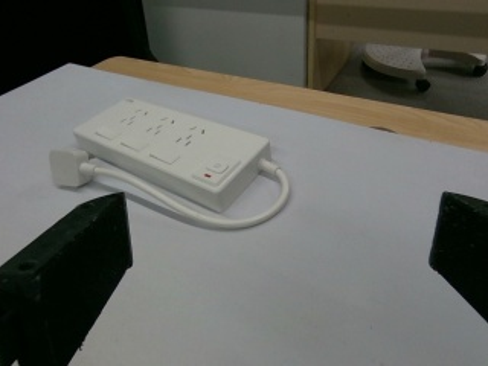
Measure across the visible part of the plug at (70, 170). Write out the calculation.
Real span ≈ 3.9 cm
Edges: (67, 148), (73, 187)
Apparent span = sqrt((73 - 67)^2 + (187 - 148)^2) = 39 px
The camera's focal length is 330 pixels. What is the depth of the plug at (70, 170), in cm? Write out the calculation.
Depth = focal length * real span / apparent span = 330 * 3.9 / 39 = 33.0 cm
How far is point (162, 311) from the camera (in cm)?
22.6
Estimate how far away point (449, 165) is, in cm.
30.7
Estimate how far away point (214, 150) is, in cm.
31.6
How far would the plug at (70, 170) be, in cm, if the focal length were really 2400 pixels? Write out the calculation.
Depth = focal length * real span / apparent span = 2400 * 3.9 / 39 = 240.0 cm
